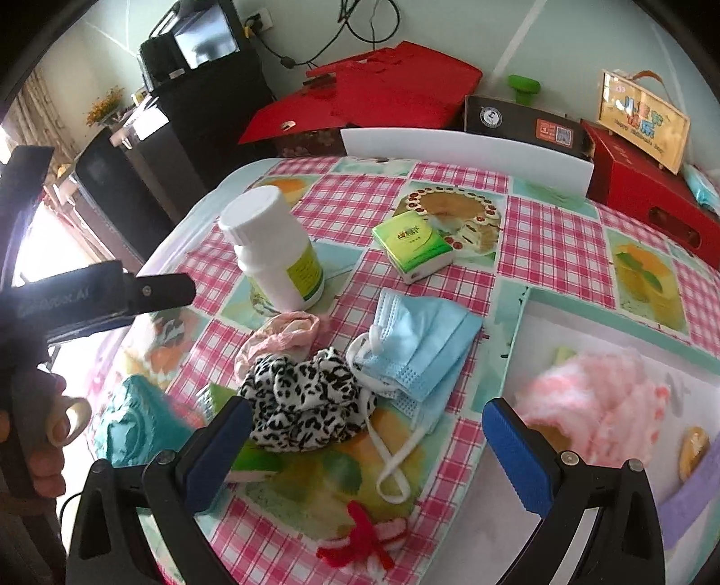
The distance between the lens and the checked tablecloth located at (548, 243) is 21.8 centimeters.
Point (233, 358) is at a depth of 21.9 centimeters.
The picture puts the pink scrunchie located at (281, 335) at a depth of 18.4 centimeters.
